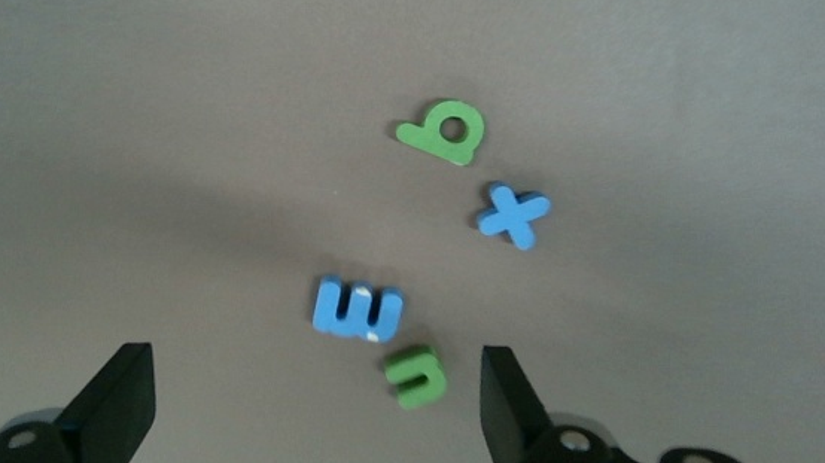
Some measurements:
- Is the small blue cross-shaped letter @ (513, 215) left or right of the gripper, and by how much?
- Should be 76 mm right.
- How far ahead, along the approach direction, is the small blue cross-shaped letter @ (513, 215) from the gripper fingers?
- I'd say 75 mm.
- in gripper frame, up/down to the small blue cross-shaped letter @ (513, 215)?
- A correction of 34 mm up.
